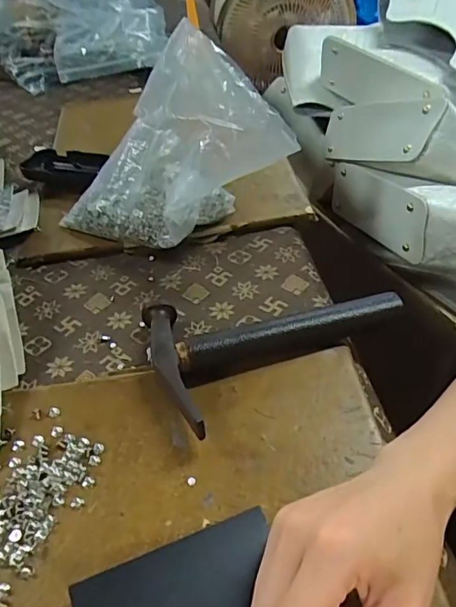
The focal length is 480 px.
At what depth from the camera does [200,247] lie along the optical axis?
1.658 feet

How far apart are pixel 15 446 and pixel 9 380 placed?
0.06 metres

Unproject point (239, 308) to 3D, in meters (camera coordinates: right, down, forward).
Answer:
(0.010, 0.004, 0.440)

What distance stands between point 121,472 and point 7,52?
86.6 centimetres

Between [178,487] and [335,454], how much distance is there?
10.7 centimetres

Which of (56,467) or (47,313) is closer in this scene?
(56,467)

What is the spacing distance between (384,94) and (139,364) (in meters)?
0.57

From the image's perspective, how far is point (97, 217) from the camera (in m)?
0.50

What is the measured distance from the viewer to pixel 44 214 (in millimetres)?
556

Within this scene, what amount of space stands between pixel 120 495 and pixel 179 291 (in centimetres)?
20.4

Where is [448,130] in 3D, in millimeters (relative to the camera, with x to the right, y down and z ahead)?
(282, -222, 616)

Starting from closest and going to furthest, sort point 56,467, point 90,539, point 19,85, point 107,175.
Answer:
point 90,539 < point 56,467 < point 107,175 < point 19,85

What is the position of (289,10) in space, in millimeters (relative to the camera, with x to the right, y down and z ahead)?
(142, -678, 1115)

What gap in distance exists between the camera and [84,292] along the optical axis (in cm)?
47.0

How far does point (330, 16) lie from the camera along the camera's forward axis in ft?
3.85

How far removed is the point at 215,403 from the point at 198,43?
1.085 feet

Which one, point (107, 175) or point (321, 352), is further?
point (107, 175)

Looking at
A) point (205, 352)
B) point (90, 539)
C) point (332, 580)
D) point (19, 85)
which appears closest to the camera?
point (332, 580)

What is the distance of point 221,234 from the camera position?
0.51 meters

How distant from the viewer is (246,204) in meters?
0.53

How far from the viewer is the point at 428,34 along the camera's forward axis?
765 mm

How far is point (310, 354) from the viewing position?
385 mm

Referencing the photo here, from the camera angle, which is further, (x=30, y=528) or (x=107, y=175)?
(x=107, y=175)
